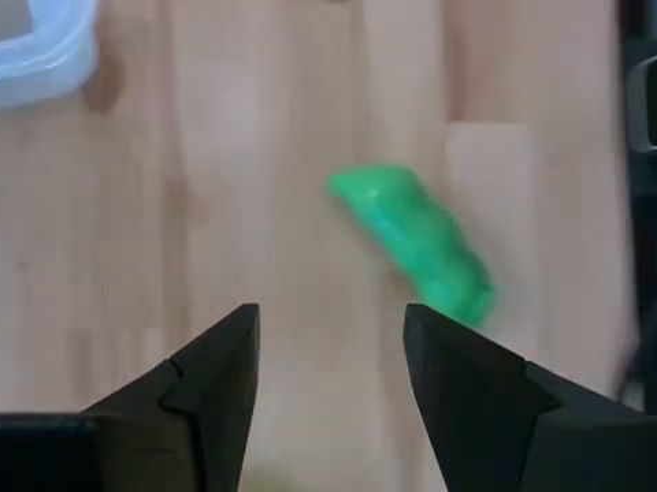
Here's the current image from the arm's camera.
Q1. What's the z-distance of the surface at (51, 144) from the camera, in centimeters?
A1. 18.1 cm

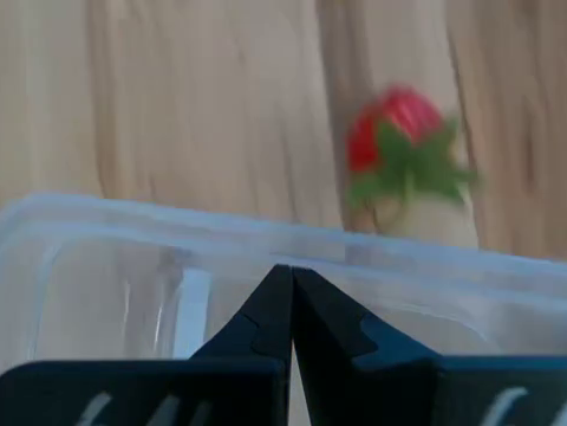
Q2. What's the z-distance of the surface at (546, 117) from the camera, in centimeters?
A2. 13.1 cm

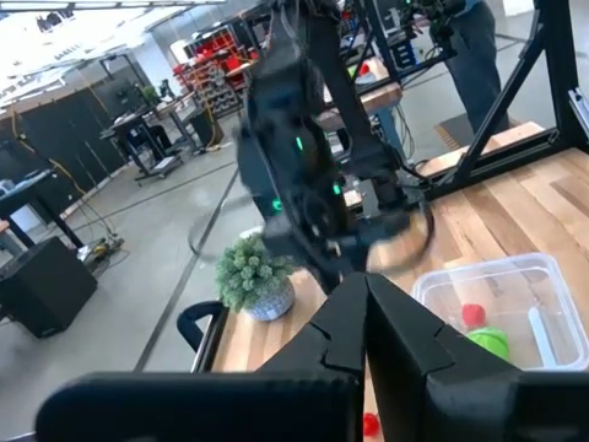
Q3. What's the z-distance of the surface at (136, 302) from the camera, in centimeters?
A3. 269.9 cm

